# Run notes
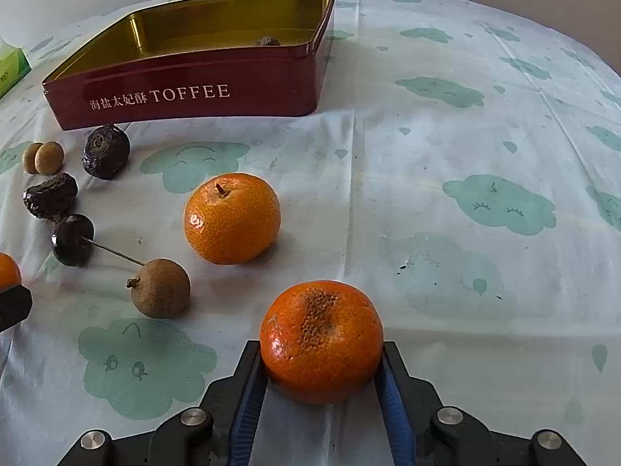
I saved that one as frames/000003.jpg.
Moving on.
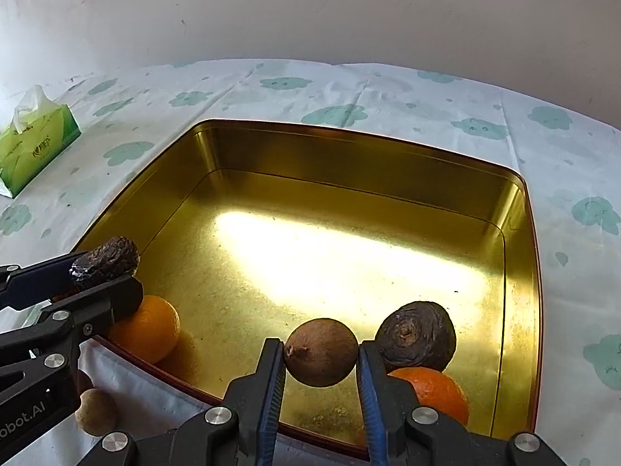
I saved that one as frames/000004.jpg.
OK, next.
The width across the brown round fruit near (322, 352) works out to 2.4cm.
